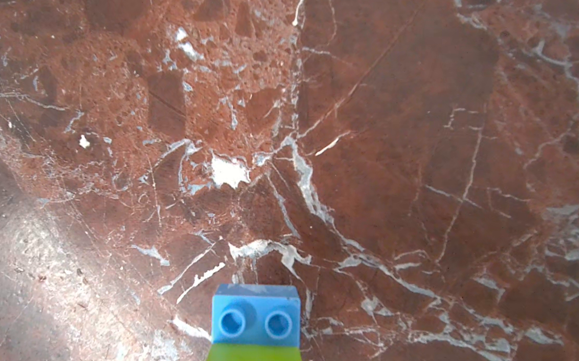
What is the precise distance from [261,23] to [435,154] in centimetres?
10.8

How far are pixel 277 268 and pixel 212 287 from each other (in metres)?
0.04

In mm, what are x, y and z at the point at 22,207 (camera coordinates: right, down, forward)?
(-144, 13, 173)

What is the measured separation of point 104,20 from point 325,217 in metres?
0.15

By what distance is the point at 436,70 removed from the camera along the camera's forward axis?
0.19 metres

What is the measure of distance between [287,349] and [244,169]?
92 millimetres

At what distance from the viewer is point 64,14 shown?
0.18 m

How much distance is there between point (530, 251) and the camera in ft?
0.63

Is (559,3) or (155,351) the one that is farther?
(559,3)

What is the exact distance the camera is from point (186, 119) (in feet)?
0.60

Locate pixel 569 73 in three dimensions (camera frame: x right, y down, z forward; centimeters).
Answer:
(13.6, -4.8, 19.7)

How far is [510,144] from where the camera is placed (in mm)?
193

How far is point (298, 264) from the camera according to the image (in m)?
0.18

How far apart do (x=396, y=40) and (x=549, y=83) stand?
0.08 metres

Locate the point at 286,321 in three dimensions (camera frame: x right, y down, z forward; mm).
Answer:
(-2, 46, 120)

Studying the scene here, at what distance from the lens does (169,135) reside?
0.18 metres

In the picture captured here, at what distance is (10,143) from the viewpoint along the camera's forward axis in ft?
0.57

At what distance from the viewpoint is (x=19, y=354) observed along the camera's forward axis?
16.9cm

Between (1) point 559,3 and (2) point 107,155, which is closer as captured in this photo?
(2) point 107,155

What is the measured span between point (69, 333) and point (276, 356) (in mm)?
131
